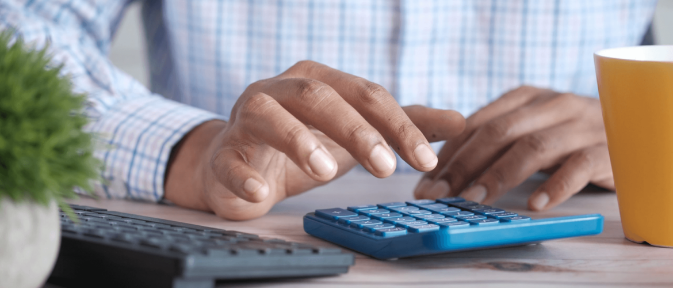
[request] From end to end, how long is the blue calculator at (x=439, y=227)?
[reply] approximately 14.5 cm
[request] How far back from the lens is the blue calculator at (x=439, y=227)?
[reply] approximately 39.9 cm
